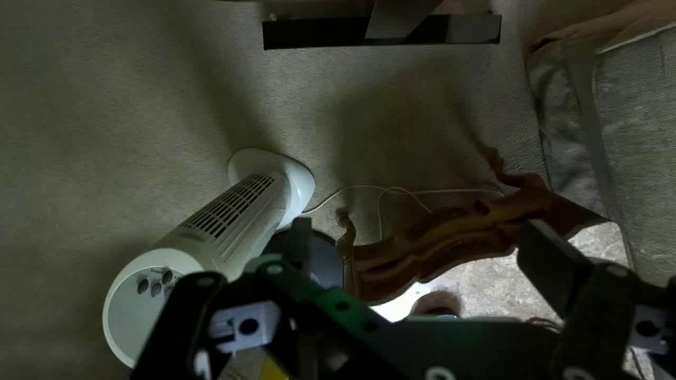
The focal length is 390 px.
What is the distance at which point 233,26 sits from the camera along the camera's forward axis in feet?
3.70

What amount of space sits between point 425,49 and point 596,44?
1.443 ft

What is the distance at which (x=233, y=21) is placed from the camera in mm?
1124

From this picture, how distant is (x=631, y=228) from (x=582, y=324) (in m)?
0.73

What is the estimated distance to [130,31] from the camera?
114.3cm

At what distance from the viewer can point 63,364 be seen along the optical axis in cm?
142.8

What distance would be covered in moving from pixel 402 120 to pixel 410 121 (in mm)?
26

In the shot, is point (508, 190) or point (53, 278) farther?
point (53, 278)

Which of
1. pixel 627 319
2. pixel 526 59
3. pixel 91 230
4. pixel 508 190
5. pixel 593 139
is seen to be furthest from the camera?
pixel 91 230

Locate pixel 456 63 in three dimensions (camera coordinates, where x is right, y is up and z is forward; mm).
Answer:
(337, 374, 1131)

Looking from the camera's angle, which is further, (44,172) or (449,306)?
(44,172)

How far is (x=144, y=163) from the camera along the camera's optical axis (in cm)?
123.7

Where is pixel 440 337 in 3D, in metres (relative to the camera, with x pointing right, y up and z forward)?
(0.023, -0.034, 0.090)

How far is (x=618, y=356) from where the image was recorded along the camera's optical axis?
76 mm

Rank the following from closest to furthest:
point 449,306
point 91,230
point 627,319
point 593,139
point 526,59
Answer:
point 627,319 < point 449,306 < point 593,139 < point 526,59 < point 91,230

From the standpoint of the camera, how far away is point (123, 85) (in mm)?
1181

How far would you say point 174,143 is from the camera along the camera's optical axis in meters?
1.22

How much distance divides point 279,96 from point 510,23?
697 millimetres

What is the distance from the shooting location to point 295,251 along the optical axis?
0.13 meters

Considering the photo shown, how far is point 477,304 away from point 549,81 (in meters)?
0.69

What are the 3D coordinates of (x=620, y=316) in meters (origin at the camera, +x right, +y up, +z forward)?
(0.064, -0.029, 0.088)

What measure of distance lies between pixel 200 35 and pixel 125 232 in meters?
0.69

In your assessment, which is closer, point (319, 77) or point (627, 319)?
point (627, 319)
